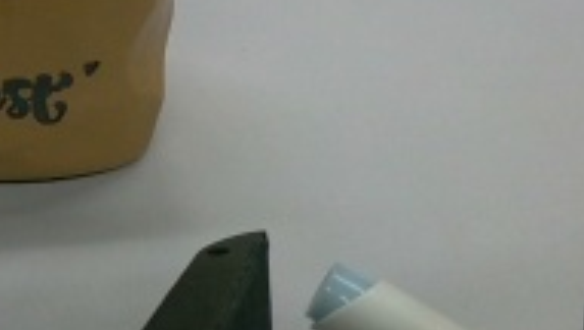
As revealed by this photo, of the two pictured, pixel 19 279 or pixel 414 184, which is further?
pixel 414 184

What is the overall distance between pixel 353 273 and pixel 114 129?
8.6 cm

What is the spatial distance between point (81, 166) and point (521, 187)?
0.142 meters

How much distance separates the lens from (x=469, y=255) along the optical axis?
19.6cm

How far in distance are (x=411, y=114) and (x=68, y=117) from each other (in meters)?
0.123

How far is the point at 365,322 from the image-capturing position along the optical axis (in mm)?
102

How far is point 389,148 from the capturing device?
0.223m

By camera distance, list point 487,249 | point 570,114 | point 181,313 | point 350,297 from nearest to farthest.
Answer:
point 181,313, point 350,297, point 487,249, point 570,114

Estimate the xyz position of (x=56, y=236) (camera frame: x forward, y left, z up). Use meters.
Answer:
(0.168, 0.056, -0.018)

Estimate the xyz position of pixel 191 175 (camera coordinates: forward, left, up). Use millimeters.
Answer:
(193, 28, -3)

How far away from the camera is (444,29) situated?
11.36 inches

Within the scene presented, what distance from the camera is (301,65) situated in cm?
24.3

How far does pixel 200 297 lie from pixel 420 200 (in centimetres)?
14.0

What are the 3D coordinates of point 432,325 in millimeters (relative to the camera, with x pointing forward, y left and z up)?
(100, -22, -25)

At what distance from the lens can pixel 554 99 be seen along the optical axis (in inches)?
10.71

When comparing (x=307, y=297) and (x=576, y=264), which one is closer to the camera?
(x=307, y=297)

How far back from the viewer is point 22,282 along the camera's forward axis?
0.157m

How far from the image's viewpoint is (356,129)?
0.739 ft

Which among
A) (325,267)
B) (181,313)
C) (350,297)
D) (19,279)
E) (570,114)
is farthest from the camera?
(570,114)

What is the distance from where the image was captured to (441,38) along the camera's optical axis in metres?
0.283

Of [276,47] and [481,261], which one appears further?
[276,47]

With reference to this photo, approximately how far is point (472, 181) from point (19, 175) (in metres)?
0.137
